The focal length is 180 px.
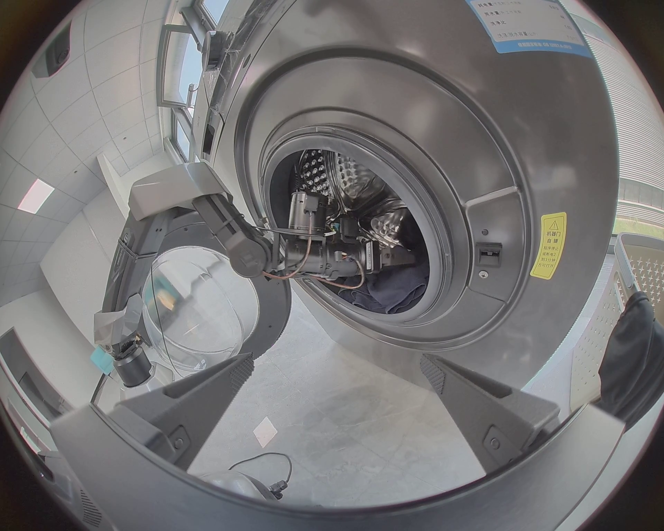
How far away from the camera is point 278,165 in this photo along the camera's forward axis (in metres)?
0.213

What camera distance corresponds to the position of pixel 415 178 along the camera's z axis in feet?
0.399

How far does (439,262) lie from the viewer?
15.4 centimetres

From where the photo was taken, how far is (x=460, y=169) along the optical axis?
9.7 centimetres

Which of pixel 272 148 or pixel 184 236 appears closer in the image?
pixel 272 148

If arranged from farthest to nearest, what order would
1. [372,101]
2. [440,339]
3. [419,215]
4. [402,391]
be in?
[402,391], [440,339], [419,215], [372,101]

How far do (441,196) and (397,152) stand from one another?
0.048m

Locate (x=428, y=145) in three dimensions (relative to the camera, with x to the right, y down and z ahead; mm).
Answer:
(67, -84, 101)

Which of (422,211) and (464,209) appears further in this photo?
(422,211)

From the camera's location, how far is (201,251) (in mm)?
329

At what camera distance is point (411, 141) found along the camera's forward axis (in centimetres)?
10.8

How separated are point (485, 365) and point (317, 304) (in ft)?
1.277

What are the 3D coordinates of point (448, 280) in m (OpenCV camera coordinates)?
(0.115, 0.015, 0.160)

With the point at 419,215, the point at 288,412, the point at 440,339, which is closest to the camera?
the point at 419,215

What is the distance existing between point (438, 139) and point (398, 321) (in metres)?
0.252

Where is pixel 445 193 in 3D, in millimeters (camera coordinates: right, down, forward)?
(86, -55, 117)

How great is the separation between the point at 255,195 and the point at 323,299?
0.284 m

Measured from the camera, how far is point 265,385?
637 millimetres

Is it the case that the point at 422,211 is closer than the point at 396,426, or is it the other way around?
the point at 422,211

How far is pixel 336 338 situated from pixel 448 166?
62.3 cm

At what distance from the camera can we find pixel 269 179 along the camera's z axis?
244mm

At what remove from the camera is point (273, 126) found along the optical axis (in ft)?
0.576

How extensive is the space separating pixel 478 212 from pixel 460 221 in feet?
0.055
